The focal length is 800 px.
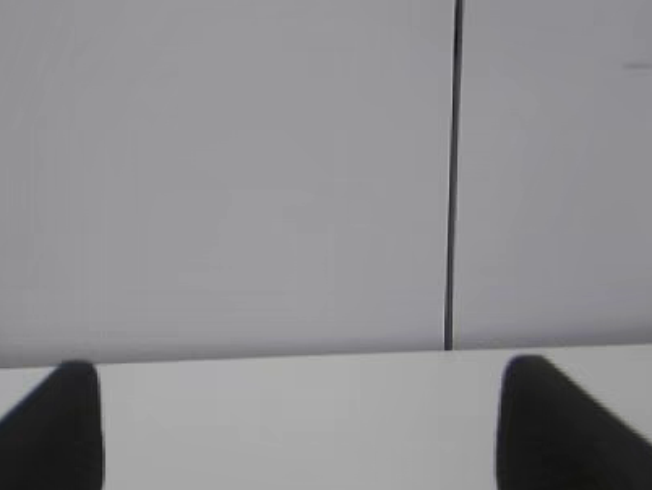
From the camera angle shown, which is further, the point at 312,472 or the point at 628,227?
the point at 628,227

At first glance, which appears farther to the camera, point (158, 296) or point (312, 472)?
point (158, 296)

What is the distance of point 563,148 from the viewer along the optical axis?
585 millimetres

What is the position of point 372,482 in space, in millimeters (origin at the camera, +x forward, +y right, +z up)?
(509, 28, -145)

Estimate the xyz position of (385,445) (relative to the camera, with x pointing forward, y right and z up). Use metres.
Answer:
(0.537, 0.038, -0.130)

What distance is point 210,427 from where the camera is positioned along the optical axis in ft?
1.827

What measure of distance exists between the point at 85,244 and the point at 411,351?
27.5 cm

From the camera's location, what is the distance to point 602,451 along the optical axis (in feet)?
0.298

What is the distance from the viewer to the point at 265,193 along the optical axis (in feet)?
1.944

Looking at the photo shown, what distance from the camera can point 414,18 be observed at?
534 mm

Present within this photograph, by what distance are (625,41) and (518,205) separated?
0.137 m

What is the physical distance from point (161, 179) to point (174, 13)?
0.124 meters

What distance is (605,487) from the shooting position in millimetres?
88

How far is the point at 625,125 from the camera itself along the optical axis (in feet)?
1.896

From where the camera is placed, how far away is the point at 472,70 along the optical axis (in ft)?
1.811

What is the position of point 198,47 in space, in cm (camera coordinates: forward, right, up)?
(53.8, -8.8, 13.6)

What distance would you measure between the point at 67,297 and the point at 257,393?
170mm

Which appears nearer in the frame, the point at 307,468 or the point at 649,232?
the point at 307,468

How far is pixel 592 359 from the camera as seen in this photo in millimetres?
616

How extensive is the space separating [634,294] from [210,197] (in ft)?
1.140

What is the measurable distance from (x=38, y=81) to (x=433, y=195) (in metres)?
0.298
